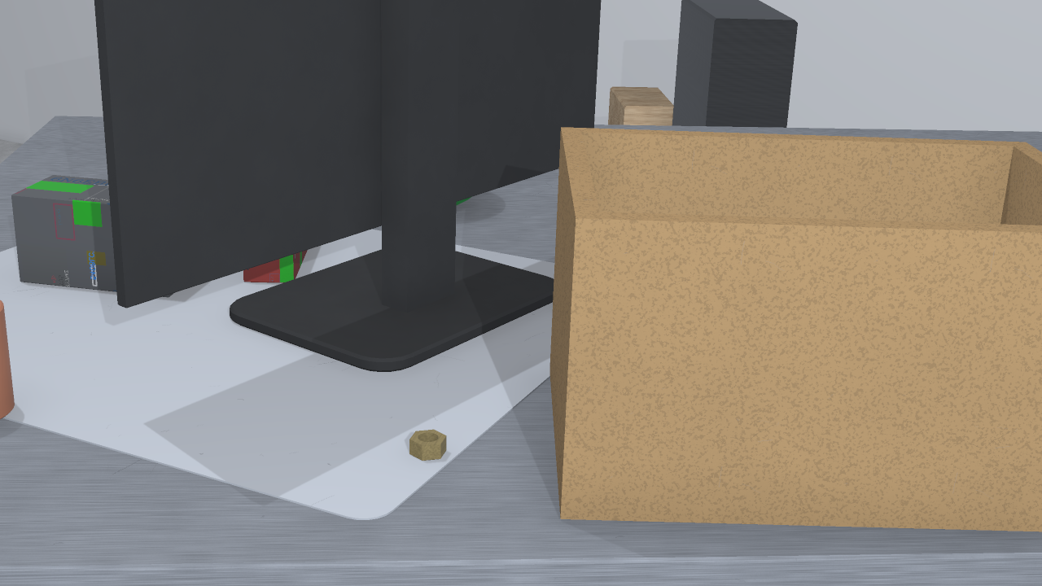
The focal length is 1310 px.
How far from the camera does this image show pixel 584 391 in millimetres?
681

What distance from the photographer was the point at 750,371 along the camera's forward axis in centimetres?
67.8

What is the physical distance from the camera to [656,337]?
0.67m

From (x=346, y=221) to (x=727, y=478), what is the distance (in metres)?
0.36

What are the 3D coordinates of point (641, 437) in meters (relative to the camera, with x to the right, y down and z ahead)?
(0.064, 0.076, 0.690)

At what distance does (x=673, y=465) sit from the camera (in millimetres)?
696

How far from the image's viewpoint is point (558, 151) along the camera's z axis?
1.12 metres

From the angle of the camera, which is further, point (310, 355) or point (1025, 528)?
point (310, 355)

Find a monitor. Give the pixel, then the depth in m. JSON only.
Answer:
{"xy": [336, 155], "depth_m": 0.899}

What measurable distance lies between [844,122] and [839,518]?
2785 mm

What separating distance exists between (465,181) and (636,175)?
0.733 ft

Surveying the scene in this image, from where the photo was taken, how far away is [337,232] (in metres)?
0.92

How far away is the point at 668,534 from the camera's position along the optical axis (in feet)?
2.29

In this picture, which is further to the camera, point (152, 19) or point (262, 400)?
point (262, 400)

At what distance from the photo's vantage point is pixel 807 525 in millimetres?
709

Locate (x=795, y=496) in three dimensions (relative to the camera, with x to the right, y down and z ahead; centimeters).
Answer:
(14.8, 11.0, 70.3)

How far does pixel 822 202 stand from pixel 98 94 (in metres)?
4.16

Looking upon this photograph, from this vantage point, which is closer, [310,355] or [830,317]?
[830,317]
